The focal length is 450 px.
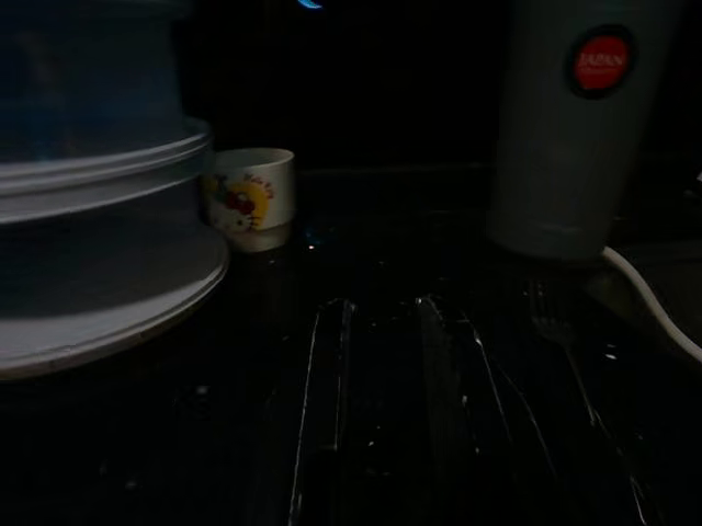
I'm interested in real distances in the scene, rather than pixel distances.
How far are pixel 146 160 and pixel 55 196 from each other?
50 mm

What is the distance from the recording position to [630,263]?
0.433 meters

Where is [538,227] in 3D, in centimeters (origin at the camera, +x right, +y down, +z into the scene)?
(15.9, -2.8, 37.8)

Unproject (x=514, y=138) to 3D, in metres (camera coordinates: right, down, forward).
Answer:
(0.134, -0.099, 0.364)

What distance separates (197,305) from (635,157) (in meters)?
0.364

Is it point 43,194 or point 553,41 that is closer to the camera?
point 43,194

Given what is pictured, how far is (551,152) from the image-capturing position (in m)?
0.348

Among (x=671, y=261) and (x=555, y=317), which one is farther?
(x=671, y=261)

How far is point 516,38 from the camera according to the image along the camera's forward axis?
341 mm

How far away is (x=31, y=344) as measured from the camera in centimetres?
25.7

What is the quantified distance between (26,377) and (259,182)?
0.685ft

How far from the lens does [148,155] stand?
25.3cm

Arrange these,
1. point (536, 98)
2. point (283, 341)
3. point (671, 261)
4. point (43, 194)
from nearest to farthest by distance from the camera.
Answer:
point (43, 194) → point (283, 341) → point (536, 98) → point (671, 261)

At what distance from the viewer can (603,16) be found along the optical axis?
29.9 centimetres

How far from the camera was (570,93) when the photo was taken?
1.061 ft

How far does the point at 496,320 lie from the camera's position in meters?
0.303

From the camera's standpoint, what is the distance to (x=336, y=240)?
432 mm

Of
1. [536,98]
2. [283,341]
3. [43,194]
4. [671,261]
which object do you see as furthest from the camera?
[671,261]

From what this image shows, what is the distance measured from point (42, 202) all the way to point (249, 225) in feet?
0.590

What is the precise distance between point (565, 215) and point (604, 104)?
8.8 centimetres

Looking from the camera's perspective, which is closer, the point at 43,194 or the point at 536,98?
the point at 43,194

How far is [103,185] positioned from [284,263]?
172 millimetres

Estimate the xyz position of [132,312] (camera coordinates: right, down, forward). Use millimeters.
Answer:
(-141, 34, 286)
